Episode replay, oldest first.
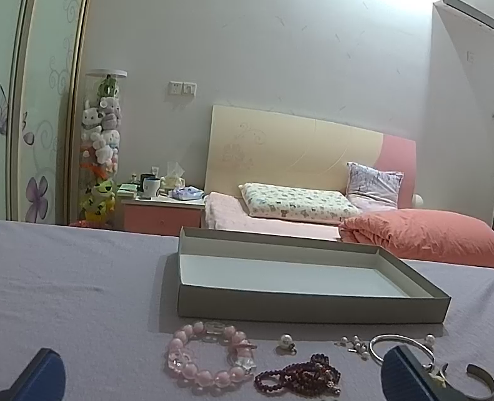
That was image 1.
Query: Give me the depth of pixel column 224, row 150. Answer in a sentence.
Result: The camera is separated from pixel column 224, row 150 by 2.34 metres.
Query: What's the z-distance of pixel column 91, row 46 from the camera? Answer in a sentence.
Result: Pixel column 91, row 46 lies at roughly 2.13 metres from the camera.
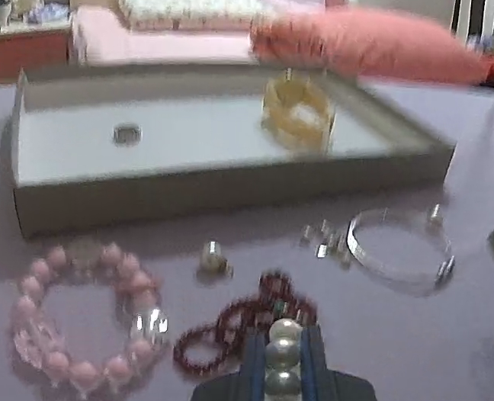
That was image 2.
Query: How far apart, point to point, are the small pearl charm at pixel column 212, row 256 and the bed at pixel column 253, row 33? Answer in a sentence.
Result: The segment joining the small pearl charm at pixel column 212, row 256 and the bed at pixel column 253, row 33 has a length of 1.58 metres.
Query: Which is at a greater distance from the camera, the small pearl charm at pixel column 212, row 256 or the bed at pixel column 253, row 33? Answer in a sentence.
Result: Between the bed at pixel column 253, row 33 and the small pearl charm at pixel column 212, row 256, the one that lies farther from the camera is the bed.
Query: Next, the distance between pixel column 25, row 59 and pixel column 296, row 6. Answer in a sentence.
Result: Pixel column 296, row 6 lies at a distance from pixel column 25, row 59 of about 1.26 metres.
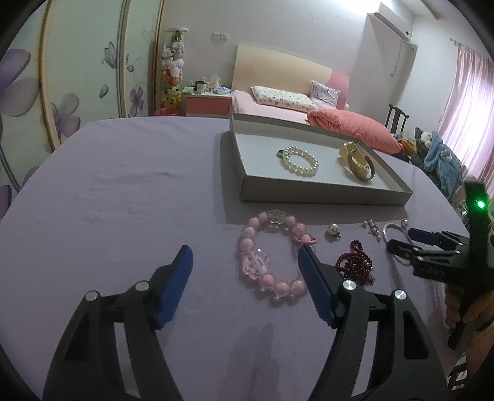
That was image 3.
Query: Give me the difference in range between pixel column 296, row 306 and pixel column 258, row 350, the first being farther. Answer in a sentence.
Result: Relative to pixel column 258, row 350, pixel column 296, row 306 is further back by 0.03 metres.
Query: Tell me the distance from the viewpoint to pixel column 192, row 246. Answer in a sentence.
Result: Pixel column 192, row 246 is at a depth of 0.16 metres.
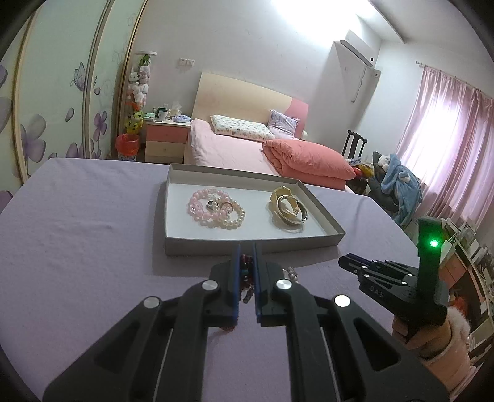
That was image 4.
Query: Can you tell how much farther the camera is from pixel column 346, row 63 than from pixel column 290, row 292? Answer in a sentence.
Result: Pixel column 346, row 63 sits deeper in the scene than pixel column 290, row 292, by 1.92 metres.
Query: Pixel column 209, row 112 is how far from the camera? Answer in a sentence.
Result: The camera sees pixel column 209, row 112 at a depth of 1.93 metres.
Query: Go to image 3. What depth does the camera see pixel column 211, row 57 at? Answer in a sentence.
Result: Pixel column 211, row 57 has a depth from the camera of 1.57 metres.
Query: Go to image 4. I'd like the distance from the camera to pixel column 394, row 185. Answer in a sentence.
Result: The camera sees pixel column 394, row 185 at a depth of 1.59 metres.
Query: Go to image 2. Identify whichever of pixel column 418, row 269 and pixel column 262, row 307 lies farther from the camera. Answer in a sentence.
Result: Depth comparison of pixel column 418, row 269 and pixel column 262, row 307: the farther is pixel column 418, row 269.
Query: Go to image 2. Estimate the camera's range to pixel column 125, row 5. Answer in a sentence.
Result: Pixel column 125, row 5 is at a depth of 1.81 metres.
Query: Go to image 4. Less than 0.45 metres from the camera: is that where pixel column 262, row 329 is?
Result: yes
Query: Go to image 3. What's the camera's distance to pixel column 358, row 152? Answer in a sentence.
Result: The range from the camera to pixel column 358, row 152 is 0.33 metres.
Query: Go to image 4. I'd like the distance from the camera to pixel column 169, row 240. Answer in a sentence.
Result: Pixel column 169, row 240 sits 0.21 metres from the camera.
